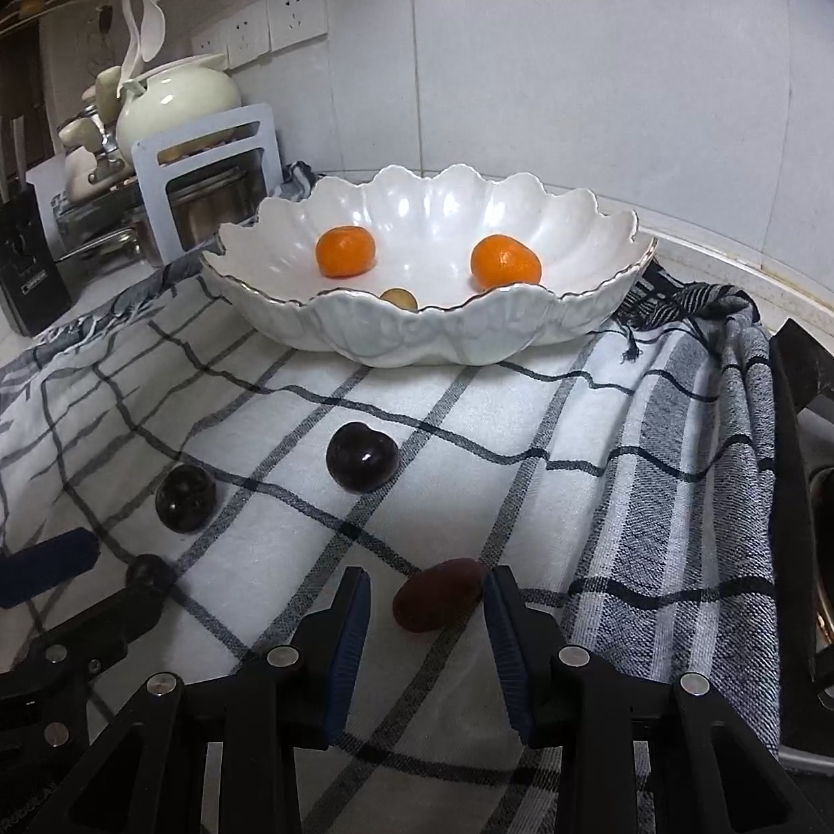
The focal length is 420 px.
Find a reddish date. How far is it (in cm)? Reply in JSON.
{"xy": [438, 594], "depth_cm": 12.7}
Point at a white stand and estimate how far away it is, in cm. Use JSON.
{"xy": [205, 176], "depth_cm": 32.5}
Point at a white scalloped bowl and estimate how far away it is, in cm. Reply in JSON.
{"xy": [557, 325], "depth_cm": 16.8}
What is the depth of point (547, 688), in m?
0.071
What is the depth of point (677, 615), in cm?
11.0
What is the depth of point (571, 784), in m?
0.046
